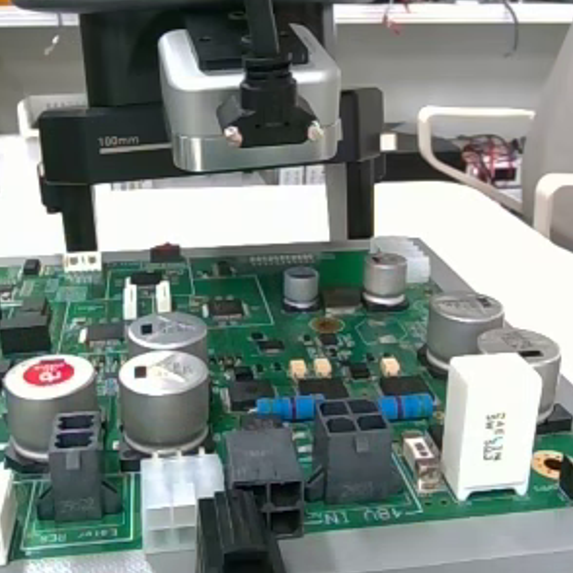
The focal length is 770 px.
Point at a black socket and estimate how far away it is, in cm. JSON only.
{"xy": [266, 449], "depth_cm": 14.7}
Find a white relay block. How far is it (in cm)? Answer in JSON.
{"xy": [488, 420], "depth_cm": 14.9}
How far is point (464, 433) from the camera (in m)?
0.150
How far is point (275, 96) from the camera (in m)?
0.194
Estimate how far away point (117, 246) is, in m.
0.685
